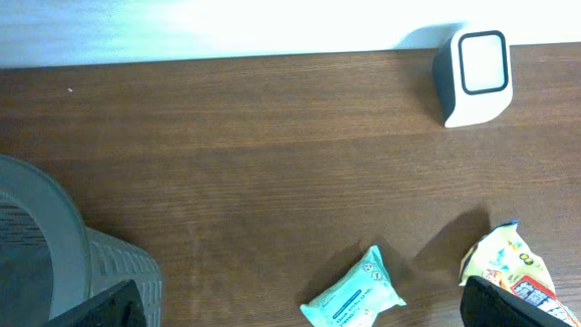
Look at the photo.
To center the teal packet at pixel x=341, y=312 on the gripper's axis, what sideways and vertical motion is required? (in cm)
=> Right by 4.7 centimeters; down by 26.1 centimeters
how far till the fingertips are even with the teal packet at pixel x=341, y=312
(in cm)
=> 22.9 centimeters
